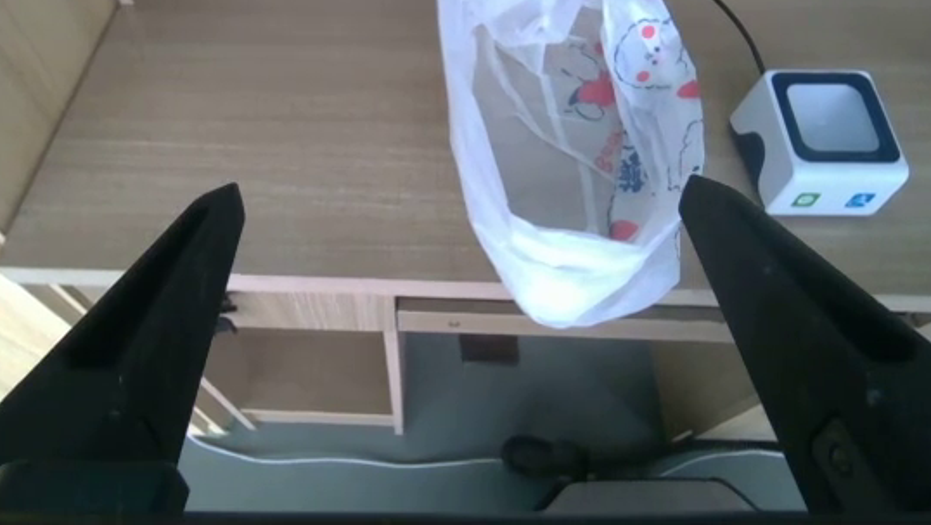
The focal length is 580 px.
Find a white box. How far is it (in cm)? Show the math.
Pixel: (815, 142)
Edges: (819, 71), (819, 213)
Size in pixels = 213 - 71 = 142 px
Real size: about 11.9 cm
Depth = focal length * real size / size in pixels = 580 * 11.9 / 142 = 48.6 cm
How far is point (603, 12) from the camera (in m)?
0.524
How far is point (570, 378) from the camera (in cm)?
111.8
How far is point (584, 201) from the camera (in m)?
0.487
